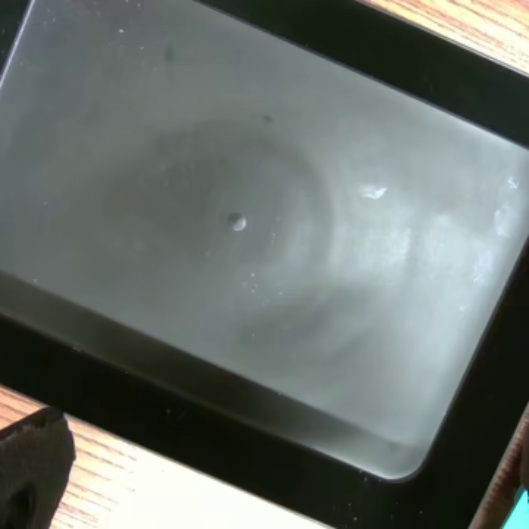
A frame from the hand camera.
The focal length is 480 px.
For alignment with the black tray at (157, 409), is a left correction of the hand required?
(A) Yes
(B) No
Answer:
(A) Yes
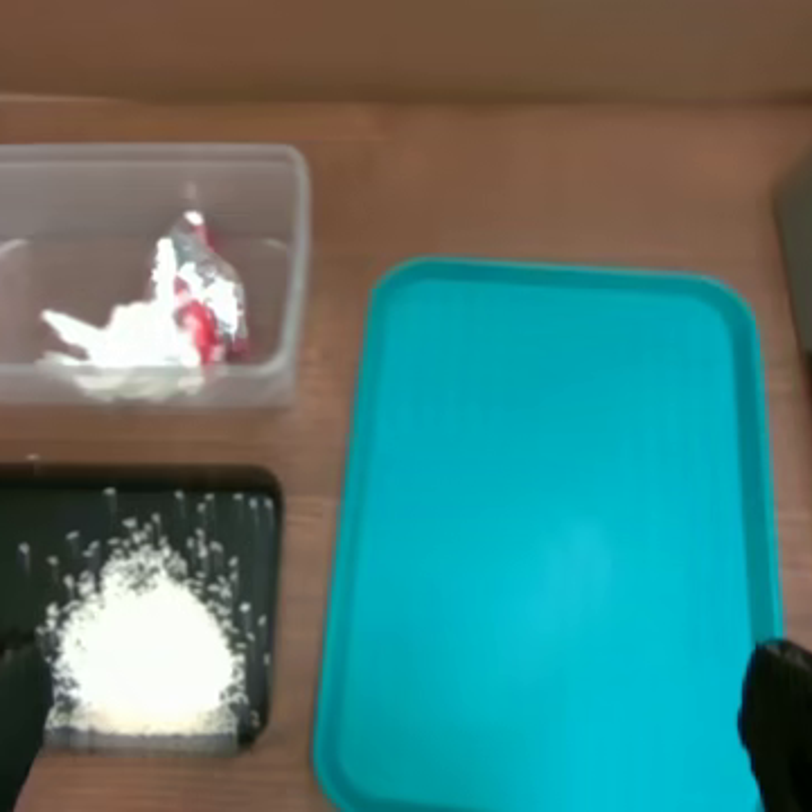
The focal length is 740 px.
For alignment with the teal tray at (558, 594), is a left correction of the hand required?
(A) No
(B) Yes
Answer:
(A) No
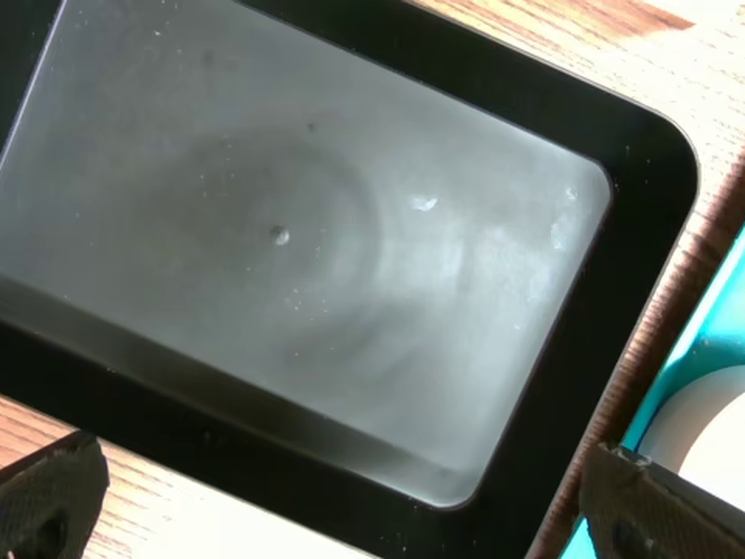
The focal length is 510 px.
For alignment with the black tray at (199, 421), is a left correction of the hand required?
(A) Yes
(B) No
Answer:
(A) Yes
